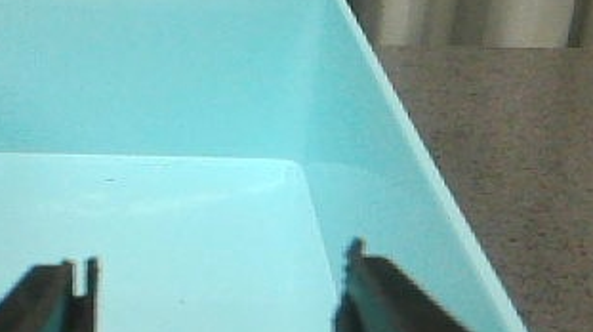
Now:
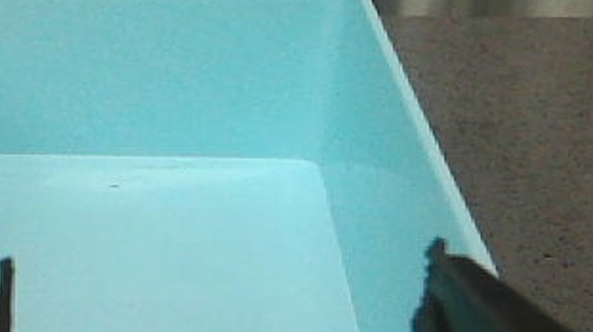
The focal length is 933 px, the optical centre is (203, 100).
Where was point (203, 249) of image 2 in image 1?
[193, 231]
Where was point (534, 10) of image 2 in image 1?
[505, 40]
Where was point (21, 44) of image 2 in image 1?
[26, 47]
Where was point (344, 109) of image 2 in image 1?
[324, 104]
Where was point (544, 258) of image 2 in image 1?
[510, 243]
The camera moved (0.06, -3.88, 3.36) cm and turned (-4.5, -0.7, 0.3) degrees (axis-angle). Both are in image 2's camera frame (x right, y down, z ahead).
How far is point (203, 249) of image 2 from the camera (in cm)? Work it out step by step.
In image 1: (193, 231)
Lens distortion: small
With the camera's turn undone = (193, 231) rotated by (4.5, 0.7, -0.3) degrees = (205, 157)
Disparity in y = 157 - 249 = -92 px
Pixels from centre = 157 - 100 = 57 px
Depth = (focal length * move down - pixels from centre * move ahead) / disparity = (933 * (-3.88) - 57 * 3.36) / (-92) = (-3620.04 - 191.52) / (-92) = -3811.56 / (-92) = 41.4 cm
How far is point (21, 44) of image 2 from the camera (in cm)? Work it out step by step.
In image 1: (26, 47)
Lens distortion: small
With the camera's turn undone = (26, 47) rotated by (4.5, 0.7, -0.3) degrees = (36, -26)
Disparity in y = -26 - 44 = -70 px
Pixels from centre = -26 - 100 = -126 px
Depth = (focal length * move down - pixels from centre * move ahead) / disparity = (933 * (-3.88) - (-126) * 3.36) / (-70) = (-3620.04 - (-423.36)) / (-70) = -3196.68 / (-70) = 45.7 cm
